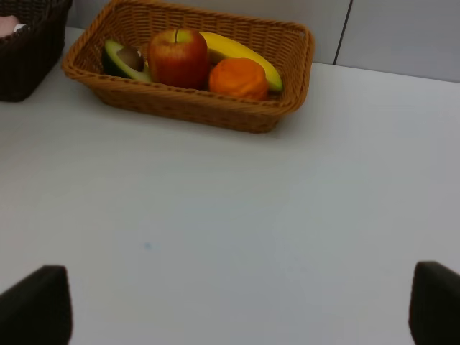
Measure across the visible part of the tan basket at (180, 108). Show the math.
Real size ≈ 29.4 cm
Edge pixels: (74, 44), (308, 83)
Size in pixels = √((308 - 74)² + (83 - 44)²) = 237 px
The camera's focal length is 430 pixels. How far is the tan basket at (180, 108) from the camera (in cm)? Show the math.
Depth = focal length × real size / size in pixels = 430 × 29.4 / 237 = 53.3 cm
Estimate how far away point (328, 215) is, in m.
0.477
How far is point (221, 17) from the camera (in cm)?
61.4
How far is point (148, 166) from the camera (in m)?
0.512
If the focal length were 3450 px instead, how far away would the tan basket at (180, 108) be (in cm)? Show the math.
Depth = focal length × real size / size in pixels = 3450 × 29.4 / 237 = 428.0 cm
